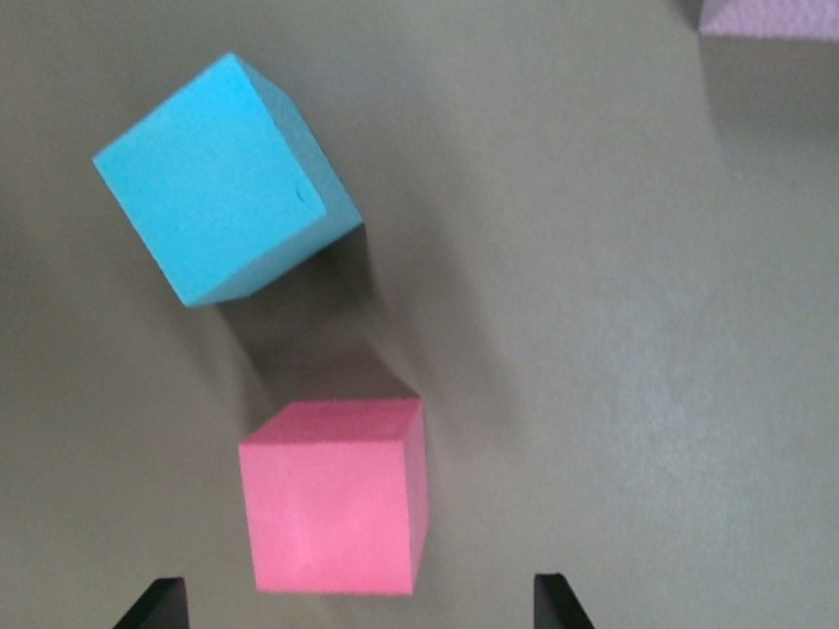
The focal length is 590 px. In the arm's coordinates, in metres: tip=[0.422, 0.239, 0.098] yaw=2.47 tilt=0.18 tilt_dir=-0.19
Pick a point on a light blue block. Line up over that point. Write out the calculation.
Light blue block: pixel (223, 178)
Going straight down, the gripper lands at: (388, 514)
Error right in the image ≈ -0.052 m
Error up in the image ≈ 0.114 m
Image right, in the arm's axes = (cos(yaw), sin(yaw)) = (cos(2.47), sin(2.47)) = (-0.783, 0.622)
Image up, in the arm's axes = (-sin(yaw), cos(yaw)) = (-0.622, -0.783)
Move = error right × image right + error up × image up = -0.052 × (-0.783, 0.622) + 0.114 × (-0.622, -0.783) = (-0.030, -0.122) m
Goal = tip + move = (0.422, 0.239) + (-0.030, -0.122) = (0.392, 0.117) m
Distance to move = √((-0.030)² + (-0.122)²) = 0.126 m
Lined up already (within 0.02 m)? 0.126 ≥ 0.02, so no
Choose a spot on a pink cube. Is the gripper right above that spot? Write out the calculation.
Pink cube: pixel (334, 471)
Going straight down, the gripper lands at: (388, 514)
Error right in the image ≈ -0.019 m
Error up in the image ≈ 0.016 m
Image right, in the arm's axes = (cos(yaw), sin(yaw)) = (cos(2.47), sin(2.47)) = (-0.783, 0.622)
Image up, in the arm's axes = (-sin(yaw), cos(yaw)) = (-0.622, -0.783)
Move = error right × image right + error up × image up = -0.019 × (-0.783, 0.622) + 0.016 × (-0.622, -0.783) = (0.005, -0.024) m
Goal = tip + move = (0.422, 0.239) + (0.005, -0.024) = (0.427, 0.215) m
Distance to move = √(0.005² + (-0.024)²) = 0.025 m
Lined up (within 0.02 m)? 0.025 ≥ 0.02, so no
